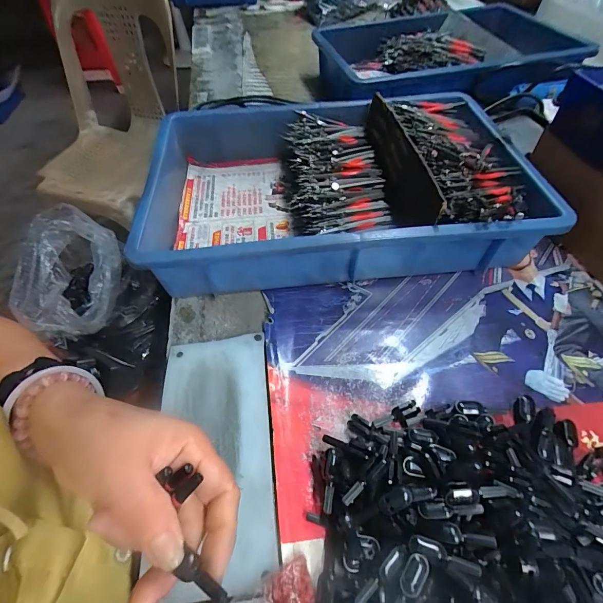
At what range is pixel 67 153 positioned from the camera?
3.538ft

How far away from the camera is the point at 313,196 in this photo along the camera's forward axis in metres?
0.39

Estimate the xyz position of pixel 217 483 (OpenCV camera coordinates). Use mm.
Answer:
(-48, 105, 197)

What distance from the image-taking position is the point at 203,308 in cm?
37.6

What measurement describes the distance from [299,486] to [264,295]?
193mm

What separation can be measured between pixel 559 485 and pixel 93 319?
0.50 meters

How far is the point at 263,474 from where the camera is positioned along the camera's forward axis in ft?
0.89

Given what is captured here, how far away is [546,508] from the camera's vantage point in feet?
0.78

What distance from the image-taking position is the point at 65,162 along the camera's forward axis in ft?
3.48

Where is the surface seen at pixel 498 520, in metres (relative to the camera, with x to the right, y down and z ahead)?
(0.133, 0.147, 0.231)

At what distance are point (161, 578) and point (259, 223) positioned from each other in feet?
1.22

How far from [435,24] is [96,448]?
87.3cm

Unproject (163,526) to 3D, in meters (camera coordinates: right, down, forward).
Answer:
(-0.070, 0.114, 0.174)

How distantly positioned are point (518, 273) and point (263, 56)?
32.13 inches

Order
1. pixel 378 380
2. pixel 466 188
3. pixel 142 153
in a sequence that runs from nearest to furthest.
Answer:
pixel 378 380 < pixel 466 188 < pixel 142 153

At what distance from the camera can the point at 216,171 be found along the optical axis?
52.7cm

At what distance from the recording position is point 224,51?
2.878 ft

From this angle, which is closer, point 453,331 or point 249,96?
point 453,331

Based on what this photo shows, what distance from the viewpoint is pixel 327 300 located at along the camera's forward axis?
0.38 metres

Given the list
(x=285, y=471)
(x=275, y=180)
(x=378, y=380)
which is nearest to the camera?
(x=285, y=471)

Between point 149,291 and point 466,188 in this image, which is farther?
point 149,291

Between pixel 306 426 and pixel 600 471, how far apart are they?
229 mm

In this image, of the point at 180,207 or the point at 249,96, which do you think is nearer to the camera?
the point at 180,207
